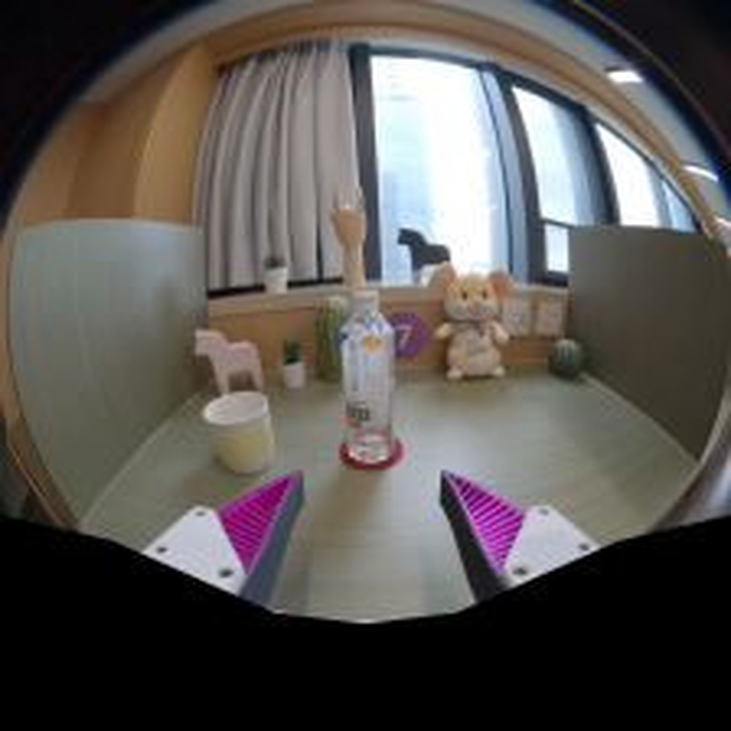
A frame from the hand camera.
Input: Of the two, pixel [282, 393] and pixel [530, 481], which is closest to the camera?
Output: Pixel [530, 481].
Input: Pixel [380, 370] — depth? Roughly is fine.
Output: 32 centimeters.
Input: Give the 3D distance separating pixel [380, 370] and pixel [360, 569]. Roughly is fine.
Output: 21 centimeters.
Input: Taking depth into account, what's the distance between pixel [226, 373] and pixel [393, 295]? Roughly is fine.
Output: 42 centimeters.
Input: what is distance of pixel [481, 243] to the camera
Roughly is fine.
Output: 121 centimeters.
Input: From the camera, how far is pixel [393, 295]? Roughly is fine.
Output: 66 centimeters.
